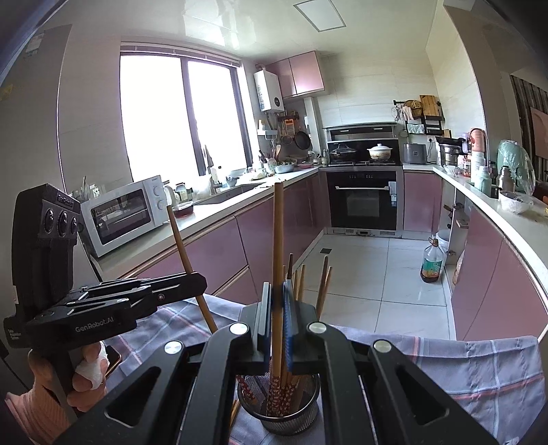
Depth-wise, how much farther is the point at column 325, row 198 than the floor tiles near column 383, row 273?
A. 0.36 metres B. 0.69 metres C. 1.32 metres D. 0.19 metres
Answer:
B
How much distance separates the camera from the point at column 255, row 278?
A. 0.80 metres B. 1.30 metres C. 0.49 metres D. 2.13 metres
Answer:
B
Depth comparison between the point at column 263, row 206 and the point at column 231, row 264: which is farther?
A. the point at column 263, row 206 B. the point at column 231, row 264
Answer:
A
